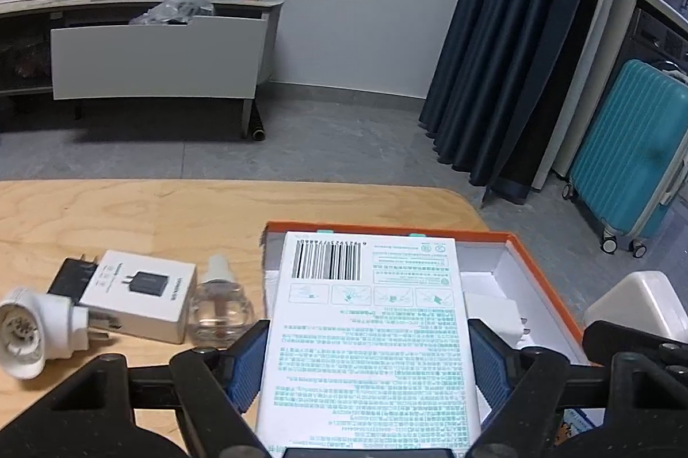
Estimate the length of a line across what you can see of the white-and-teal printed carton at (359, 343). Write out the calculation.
Physical size ≈ 6.5 cm
Opposite edges: (267, 346), (469, 341)
Size in the image = sqrt((469 - 267)^2 + (346 - 341)^2) = 202 px
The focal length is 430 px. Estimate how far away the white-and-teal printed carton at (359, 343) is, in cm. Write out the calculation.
Distance = focal length * physical size / size in the image = 430 * 6.5 / 202 = 13.8 cm
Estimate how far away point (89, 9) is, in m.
0.89
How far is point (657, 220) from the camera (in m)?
1.21
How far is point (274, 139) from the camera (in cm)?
134.1
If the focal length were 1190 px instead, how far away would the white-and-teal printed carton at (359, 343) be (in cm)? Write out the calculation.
Distance = focal length * physical size / size in the image = 1190 * 6.5 / 202 = 38.3 cm
